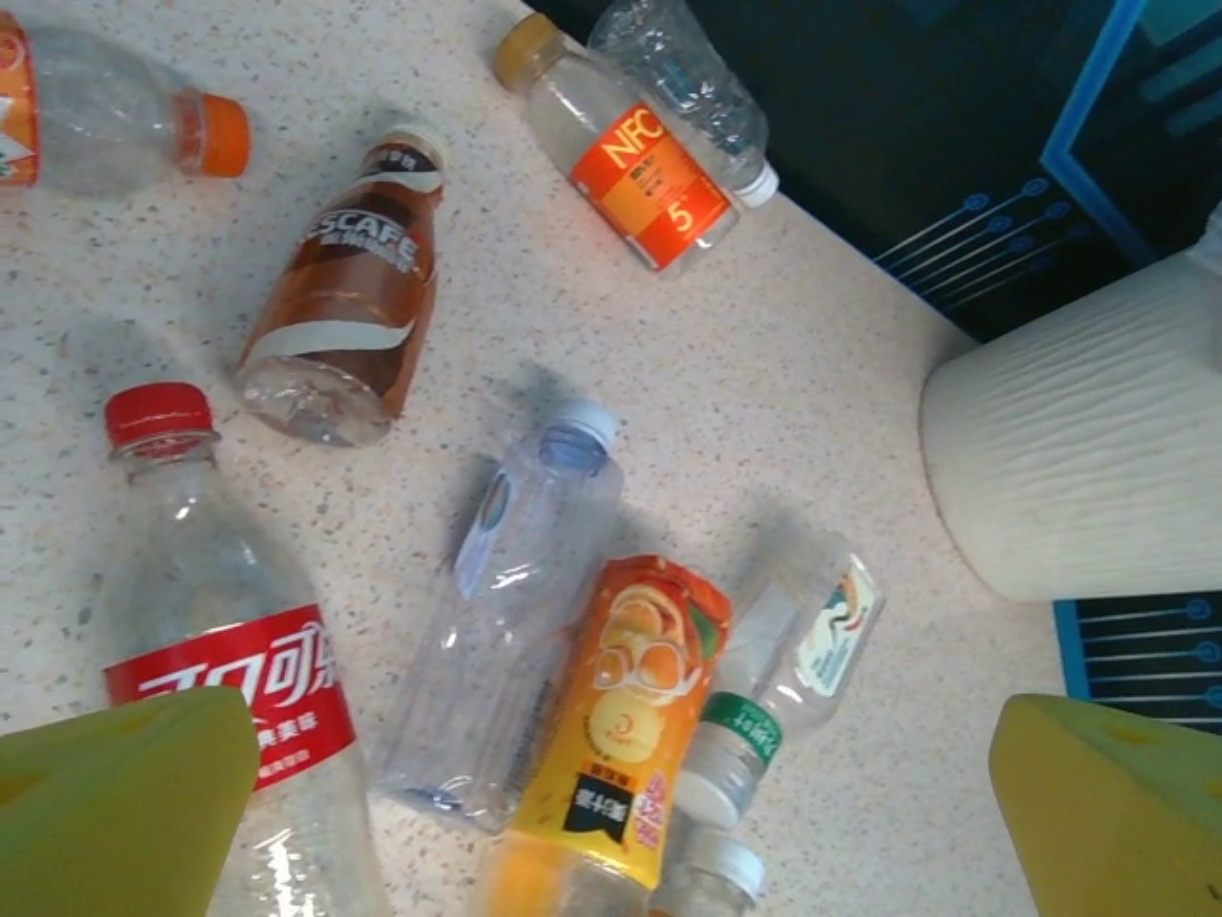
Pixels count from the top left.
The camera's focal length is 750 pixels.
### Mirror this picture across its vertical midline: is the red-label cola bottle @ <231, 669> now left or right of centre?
right

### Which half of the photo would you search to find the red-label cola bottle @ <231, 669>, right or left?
left

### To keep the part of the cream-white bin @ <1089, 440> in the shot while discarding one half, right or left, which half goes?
left

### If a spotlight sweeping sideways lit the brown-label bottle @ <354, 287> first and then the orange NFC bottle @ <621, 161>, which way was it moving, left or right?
right

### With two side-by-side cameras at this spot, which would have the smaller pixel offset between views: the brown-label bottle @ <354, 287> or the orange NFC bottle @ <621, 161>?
the orange NFC bottle

